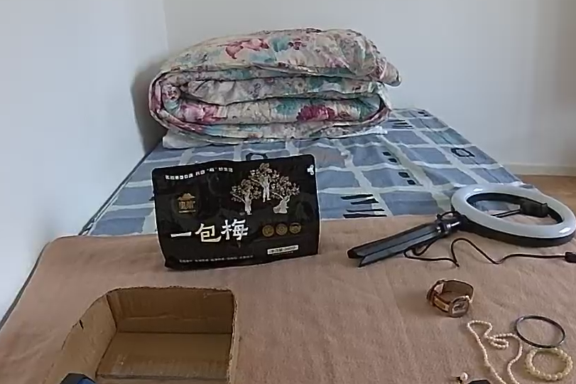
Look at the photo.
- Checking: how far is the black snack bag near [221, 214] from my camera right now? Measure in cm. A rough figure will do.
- Depth: 62 centimeters.
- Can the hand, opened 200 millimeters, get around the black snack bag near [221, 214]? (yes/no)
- Yes.
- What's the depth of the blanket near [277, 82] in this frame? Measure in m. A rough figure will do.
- Around 1.20 meters.
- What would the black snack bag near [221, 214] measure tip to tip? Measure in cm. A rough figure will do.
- I'd put the black snack bag near [221, 214] at 23 centimeters.
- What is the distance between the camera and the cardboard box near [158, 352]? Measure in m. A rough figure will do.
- Roughly 0.48 meters.
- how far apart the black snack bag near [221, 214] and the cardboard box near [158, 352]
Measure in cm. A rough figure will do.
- Approximately 23 centimeters.
